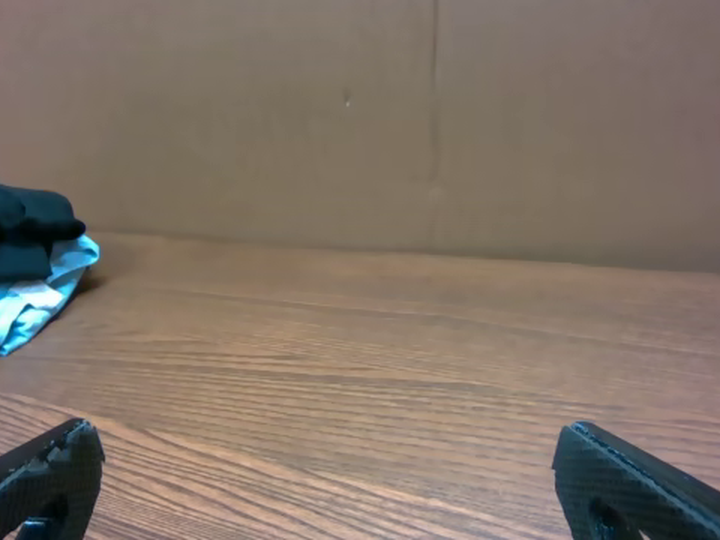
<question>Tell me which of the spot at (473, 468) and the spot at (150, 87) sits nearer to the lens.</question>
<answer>spot at (473, 468)</answer>
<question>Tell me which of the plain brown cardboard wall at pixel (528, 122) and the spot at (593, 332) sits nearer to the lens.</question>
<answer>spot at (593, 332)</answer>
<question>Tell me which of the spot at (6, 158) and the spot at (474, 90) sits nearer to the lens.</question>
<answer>spot at (474, 90)</answer>
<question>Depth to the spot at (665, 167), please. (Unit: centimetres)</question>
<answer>52.5</answer>
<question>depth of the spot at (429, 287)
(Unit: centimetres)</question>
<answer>56.2</answer>
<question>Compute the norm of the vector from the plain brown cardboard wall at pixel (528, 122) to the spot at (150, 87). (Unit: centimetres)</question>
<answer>48.5</answer>
